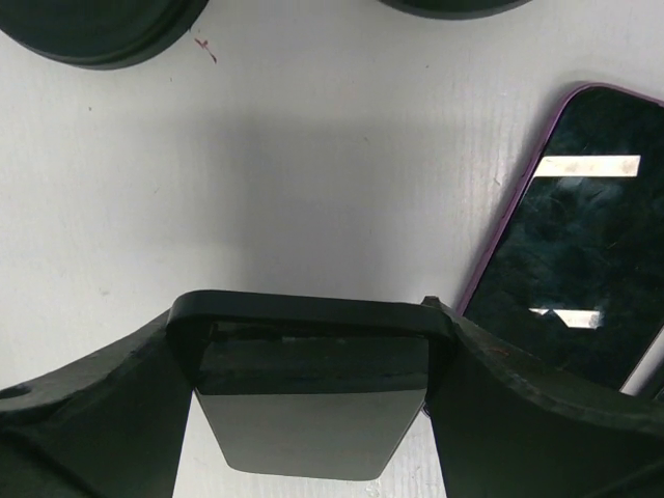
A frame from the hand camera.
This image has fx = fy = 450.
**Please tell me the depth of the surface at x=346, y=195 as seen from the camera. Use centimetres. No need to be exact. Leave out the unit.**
18

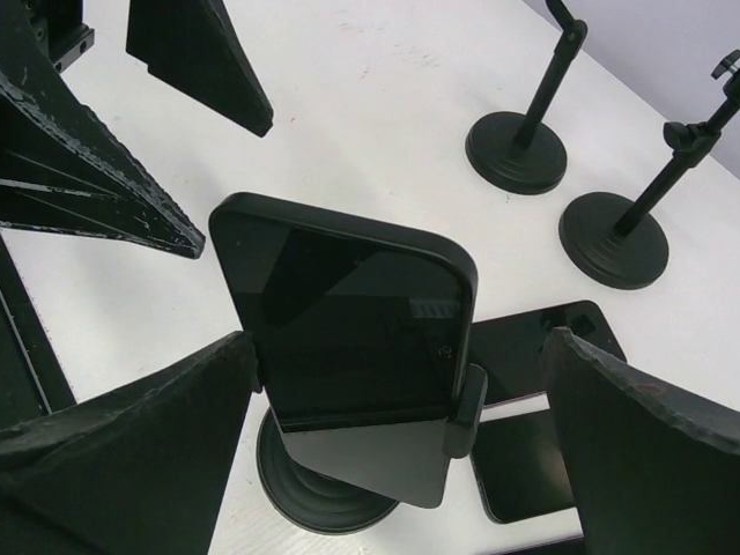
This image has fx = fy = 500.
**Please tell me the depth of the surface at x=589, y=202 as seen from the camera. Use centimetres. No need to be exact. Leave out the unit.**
50

